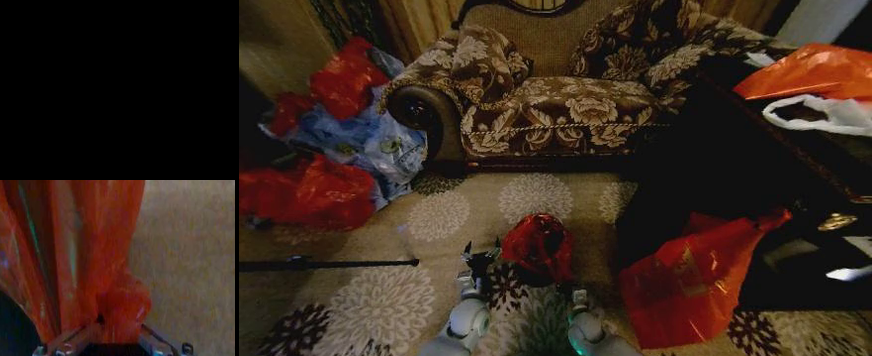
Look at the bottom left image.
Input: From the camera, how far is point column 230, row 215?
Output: 451 mm.
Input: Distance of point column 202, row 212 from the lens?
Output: 459 mm.
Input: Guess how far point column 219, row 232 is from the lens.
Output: 422 mm.
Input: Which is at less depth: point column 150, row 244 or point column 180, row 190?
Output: Point column 150, row 244.
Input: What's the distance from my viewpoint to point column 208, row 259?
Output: 383 mm.
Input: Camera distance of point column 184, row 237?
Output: 417 mm.
